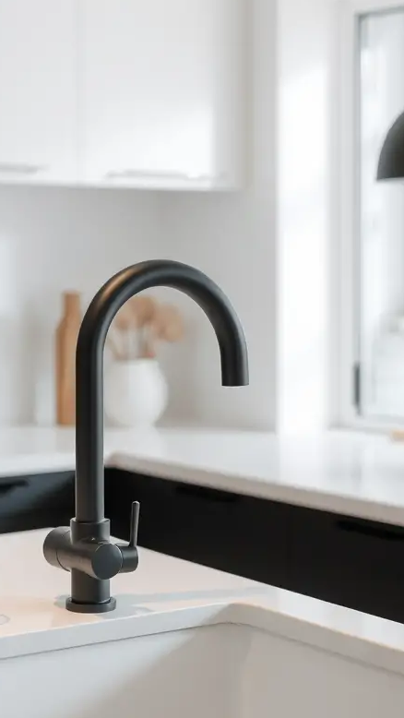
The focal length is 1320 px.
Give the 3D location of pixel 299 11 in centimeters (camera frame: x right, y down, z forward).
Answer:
(28, -99, 379)

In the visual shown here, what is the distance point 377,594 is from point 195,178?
59.5 inches

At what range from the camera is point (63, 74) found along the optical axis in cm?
348

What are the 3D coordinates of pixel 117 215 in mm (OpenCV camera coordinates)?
(-262, -446, 4111)

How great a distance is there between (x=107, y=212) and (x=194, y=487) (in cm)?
127

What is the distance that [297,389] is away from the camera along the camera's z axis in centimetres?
384

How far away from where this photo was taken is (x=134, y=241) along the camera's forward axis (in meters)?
4.16

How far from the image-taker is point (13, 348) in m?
3.94

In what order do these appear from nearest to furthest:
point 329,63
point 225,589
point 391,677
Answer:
point 391,677
point 225,589
point 329,63

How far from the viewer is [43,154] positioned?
3.48 m

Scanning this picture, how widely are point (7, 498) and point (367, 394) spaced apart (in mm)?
1197

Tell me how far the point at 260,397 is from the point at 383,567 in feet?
4.17

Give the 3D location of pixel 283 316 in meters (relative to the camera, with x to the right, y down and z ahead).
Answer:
(0.23, -0.12, 3.78)

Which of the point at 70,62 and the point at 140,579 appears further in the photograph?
the point at 70,62

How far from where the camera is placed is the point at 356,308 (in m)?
3.91

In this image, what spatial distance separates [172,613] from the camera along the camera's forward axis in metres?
1.53

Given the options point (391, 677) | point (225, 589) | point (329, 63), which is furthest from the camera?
point (329, 63)

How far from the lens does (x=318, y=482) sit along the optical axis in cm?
280

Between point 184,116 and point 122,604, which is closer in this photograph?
point 122,604

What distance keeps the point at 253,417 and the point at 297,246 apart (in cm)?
51

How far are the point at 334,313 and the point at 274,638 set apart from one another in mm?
2442

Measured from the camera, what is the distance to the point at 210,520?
3048mm

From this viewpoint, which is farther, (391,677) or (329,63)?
(329,63)
